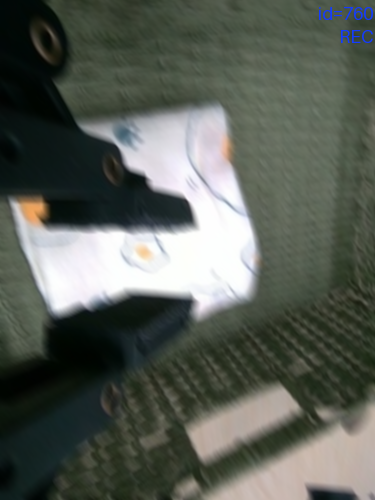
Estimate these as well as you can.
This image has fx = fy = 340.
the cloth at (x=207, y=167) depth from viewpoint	230 mm.
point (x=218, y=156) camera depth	230 mm.
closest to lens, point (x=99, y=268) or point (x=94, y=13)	Point (x=94, y=13).
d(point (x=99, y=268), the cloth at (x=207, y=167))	101 mm.
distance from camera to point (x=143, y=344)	77 mm.
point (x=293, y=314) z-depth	340 mm.
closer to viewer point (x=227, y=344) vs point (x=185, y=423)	Point (x=185, y=423).
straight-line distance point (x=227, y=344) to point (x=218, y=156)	171 mm.
